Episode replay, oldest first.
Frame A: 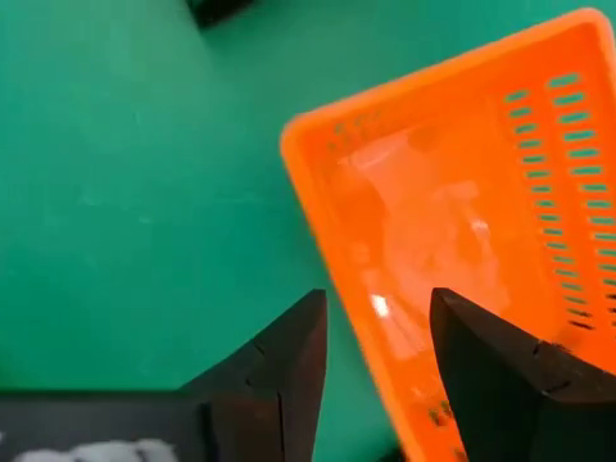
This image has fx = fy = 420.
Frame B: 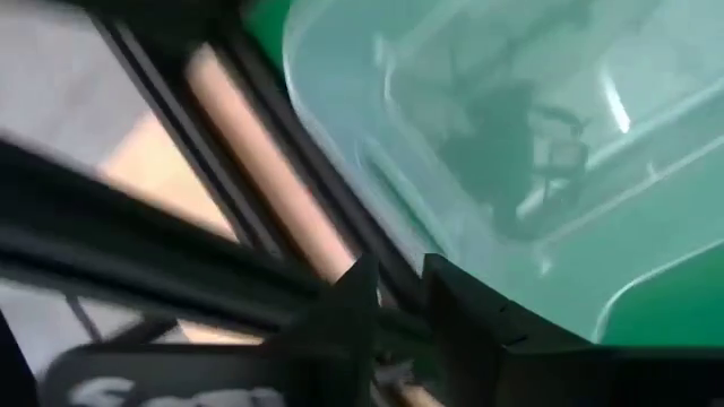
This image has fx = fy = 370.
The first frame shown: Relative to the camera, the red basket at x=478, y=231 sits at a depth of 7.4 inches.
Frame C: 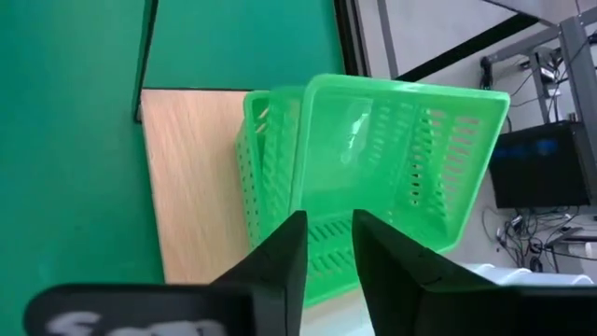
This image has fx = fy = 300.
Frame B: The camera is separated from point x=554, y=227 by 7.1 inches.
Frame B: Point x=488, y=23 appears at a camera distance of 6.8 inches.
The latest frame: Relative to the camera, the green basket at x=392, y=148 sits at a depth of 9.5 inches.
